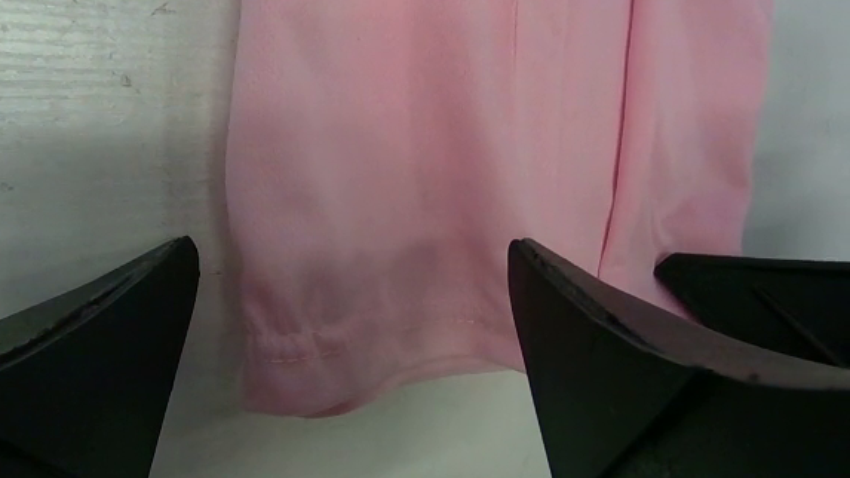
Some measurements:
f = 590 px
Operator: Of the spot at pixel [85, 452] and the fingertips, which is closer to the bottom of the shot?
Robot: The spot at pixel [85, 452] is nearer the bottom of the shot than the fingertips.
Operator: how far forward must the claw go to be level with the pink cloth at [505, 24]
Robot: Roughly 88 millimetres ahead of the tips.
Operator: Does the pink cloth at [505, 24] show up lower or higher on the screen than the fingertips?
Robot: The pink cloth at [505, 24] is higher in the picture.
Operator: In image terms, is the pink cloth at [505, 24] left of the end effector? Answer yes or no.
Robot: No
